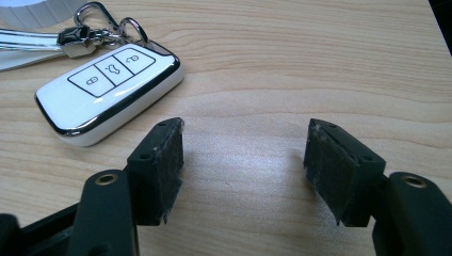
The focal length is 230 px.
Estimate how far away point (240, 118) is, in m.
0.120
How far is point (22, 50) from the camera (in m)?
0.129
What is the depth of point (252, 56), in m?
0.142
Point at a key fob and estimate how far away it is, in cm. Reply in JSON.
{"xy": [98, 96], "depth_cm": 10.7}
